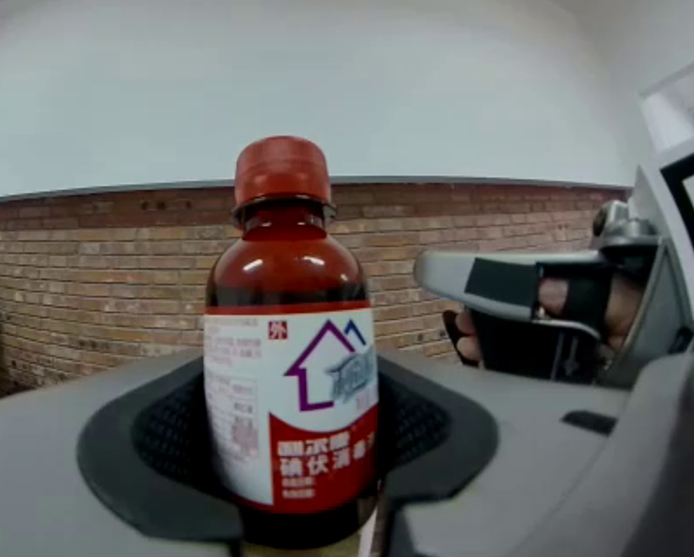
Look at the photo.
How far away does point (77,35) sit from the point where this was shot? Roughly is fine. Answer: 19 inches
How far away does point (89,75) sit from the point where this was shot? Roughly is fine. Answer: 22 inches
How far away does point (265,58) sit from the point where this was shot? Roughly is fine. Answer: 30 inches
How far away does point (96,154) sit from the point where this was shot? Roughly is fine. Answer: 25 inches
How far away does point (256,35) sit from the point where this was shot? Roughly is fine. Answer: 29 inches
